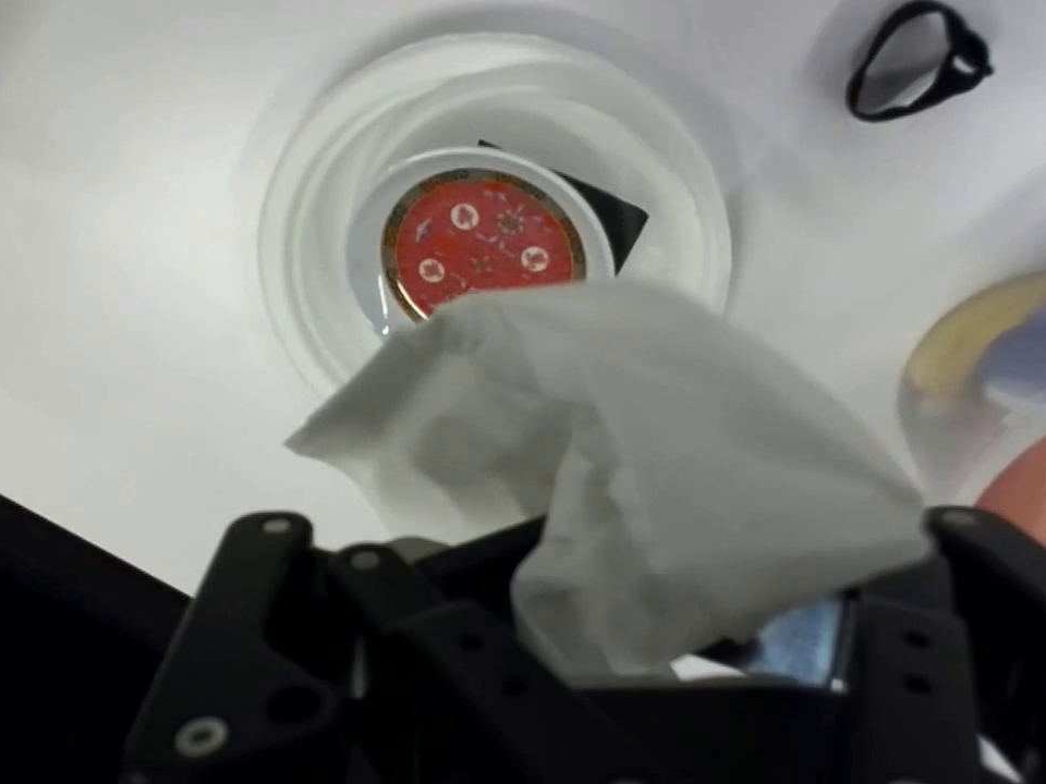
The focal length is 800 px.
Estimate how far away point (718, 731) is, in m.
0.086
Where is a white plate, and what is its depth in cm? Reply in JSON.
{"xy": [296, 218], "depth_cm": 26.6}
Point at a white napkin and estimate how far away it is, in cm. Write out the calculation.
Pixel: (660, 435)
Opposite edges: (433, 314), (785, 610)
Apparent size = √((785 − 433)² + (610 − 314)²) = 460 px
Real size ≈ 7.6 cm
Distance from the camera = focal length × real size ÷ apparent size = 800 × 7.6 ÷ 460 = 13.2 cm
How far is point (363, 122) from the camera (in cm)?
24.7
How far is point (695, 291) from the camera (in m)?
0.254
